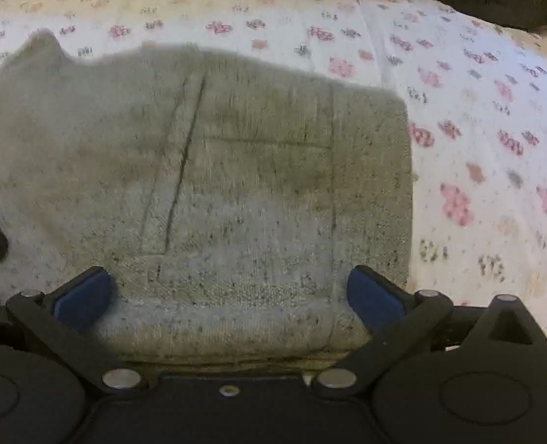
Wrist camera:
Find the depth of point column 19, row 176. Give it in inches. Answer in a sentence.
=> Relative to the camera, point column 19, row 176 sits at a depth of 6.4 in.
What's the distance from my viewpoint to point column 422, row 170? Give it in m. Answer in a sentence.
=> In camera coordinates, point column 422, row 170 has a depth of 0.237 m.
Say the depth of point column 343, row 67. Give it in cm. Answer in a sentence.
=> The depth of point column 343, row 67 is 30.5 cm.
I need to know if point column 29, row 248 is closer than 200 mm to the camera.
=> yes
